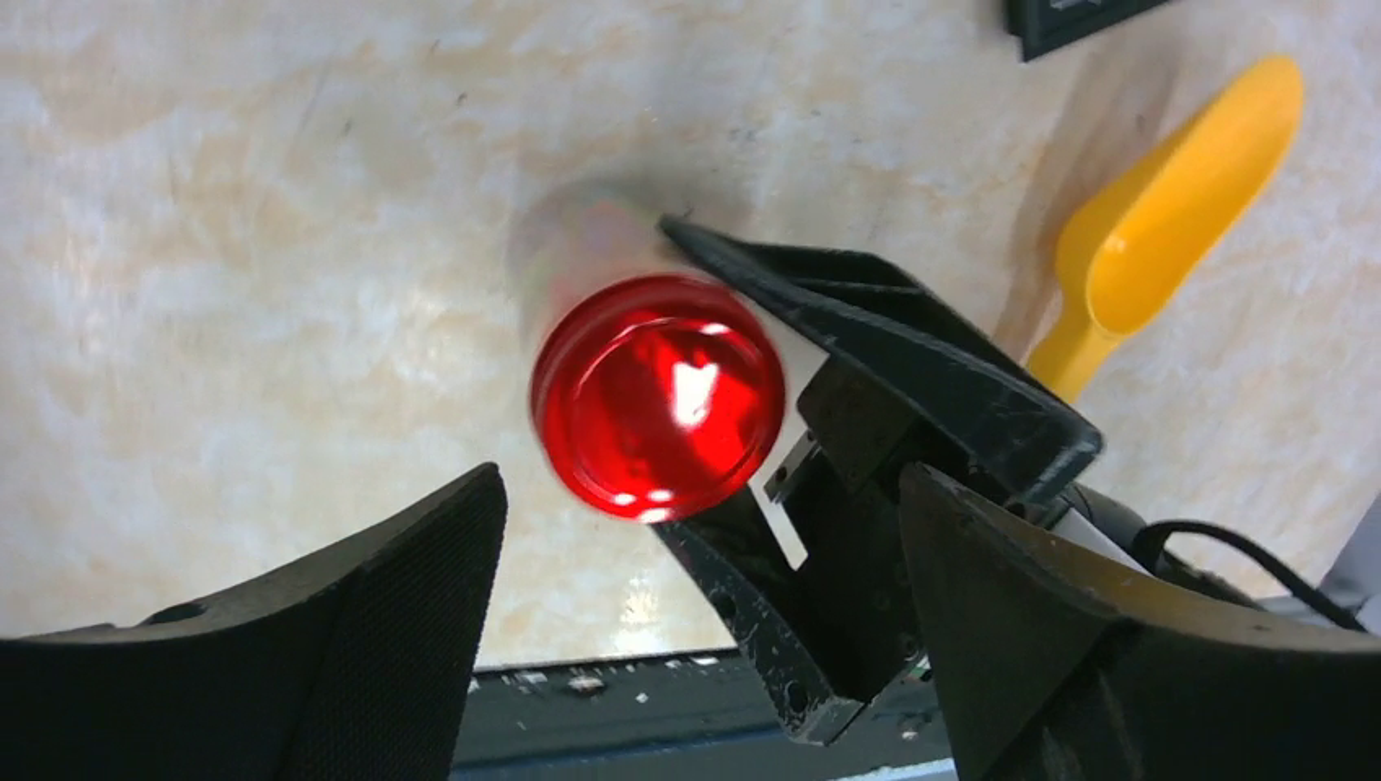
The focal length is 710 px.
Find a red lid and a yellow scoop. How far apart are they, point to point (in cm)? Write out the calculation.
Red lid: at (658, 386), depth ≈ 16.6 cm
Yellow scoop: at (1139, 235), depth ≈ 30.7 cm
Difference in the image plane ≈ 21.3 cm
Depth difference = 30.7 − 16.6 = 14.1 cm
Total distance = √(difference in the image plane² + depth difference²) = √(21.3² + 14.1²) = 25.5 cm
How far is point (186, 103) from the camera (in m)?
0.215
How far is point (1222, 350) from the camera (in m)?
0.410
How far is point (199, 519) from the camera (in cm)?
27.1
